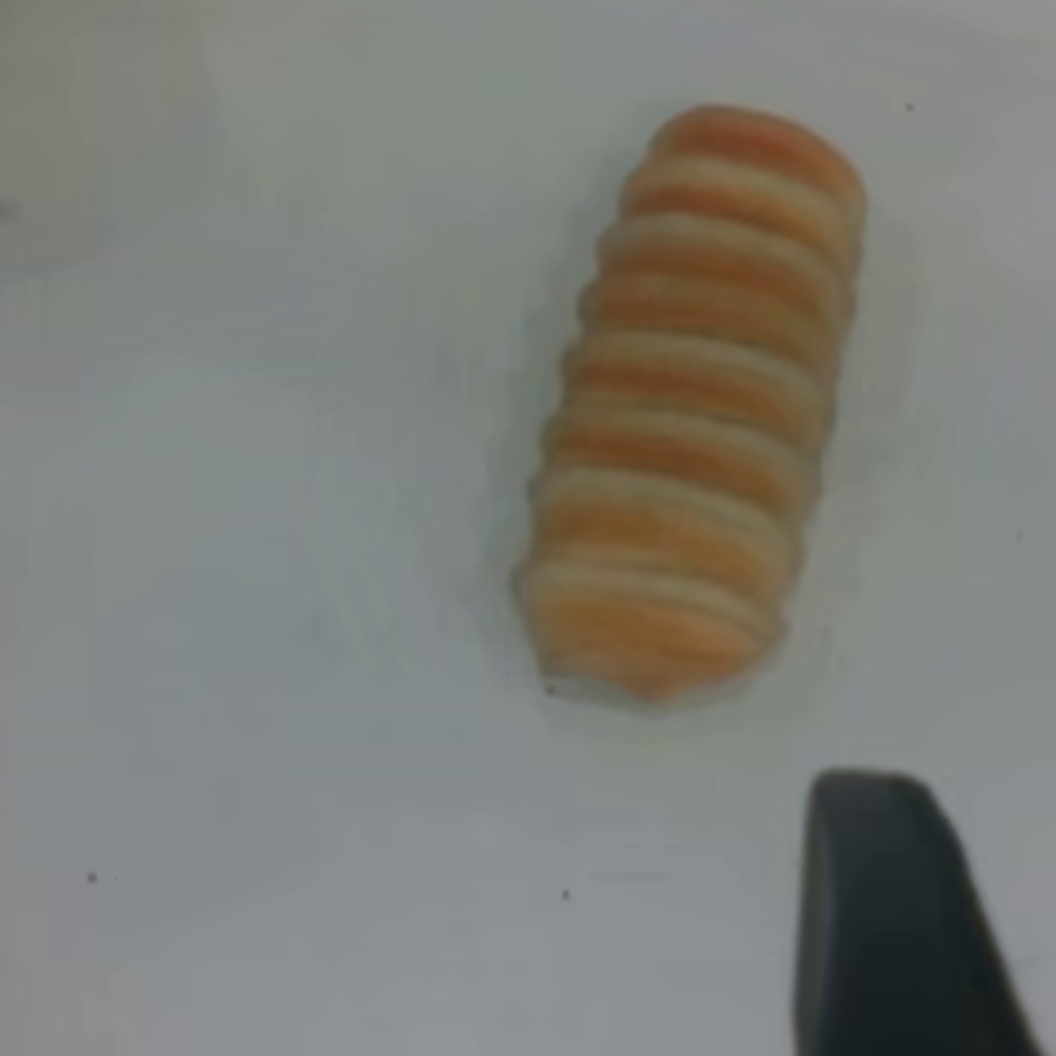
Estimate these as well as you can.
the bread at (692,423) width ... 0.06 m
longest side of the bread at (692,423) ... 0.14 m
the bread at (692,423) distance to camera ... 0.40 m
